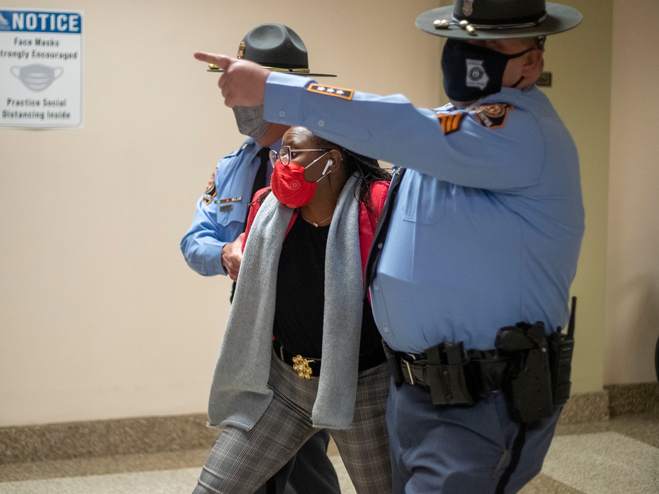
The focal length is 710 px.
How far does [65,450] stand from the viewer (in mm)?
3622

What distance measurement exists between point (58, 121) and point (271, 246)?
2.08 m

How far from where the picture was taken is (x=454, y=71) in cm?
160

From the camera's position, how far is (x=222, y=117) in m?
3.73

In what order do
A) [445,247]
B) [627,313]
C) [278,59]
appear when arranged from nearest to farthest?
1. [445,247]
2. [278,59]
3. [627,313]

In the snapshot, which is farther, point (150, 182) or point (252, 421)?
point (150, 182)

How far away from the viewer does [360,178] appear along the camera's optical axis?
2012 mm

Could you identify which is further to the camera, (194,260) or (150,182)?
(150,182)

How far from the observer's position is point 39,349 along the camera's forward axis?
11.8 feet

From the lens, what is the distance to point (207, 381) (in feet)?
12.5

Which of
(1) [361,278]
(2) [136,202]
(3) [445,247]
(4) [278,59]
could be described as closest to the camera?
(3) [445,247]

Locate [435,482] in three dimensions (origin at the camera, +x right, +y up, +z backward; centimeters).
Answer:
(23, -50, -153)

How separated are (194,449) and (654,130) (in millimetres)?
3292

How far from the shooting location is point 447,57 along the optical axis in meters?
1.62

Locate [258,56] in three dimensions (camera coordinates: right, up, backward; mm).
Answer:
(-241, 645, -2390)

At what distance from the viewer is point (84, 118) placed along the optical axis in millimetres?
3563

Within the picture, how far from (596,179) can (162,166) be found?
7.98ft

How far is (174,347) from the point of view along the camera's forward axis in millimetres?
3761

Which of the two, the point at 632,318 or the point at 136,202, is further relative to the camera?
the point at 632,318

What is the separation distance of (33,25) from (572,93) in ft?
9.49

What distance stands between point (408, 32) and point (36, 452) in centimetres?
297

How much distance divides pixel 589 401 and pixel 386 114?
3385mm

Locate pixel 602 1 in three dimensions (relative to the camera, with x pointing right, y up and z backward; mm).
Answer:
(1527, 1375, -4029)
